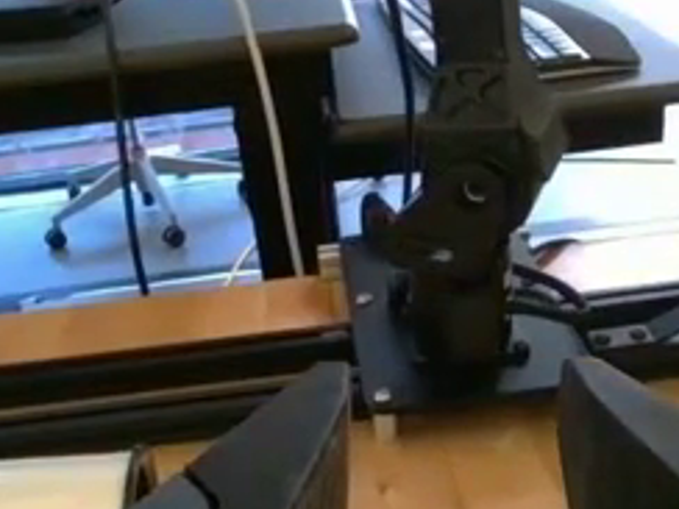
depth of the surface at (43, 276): 247 cm
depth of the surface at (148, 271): 247 cm
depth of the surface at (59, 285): 242 cm
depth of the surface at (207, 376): 54 cm
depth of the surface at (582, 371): 10 cm
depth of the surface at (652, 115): 77 cm
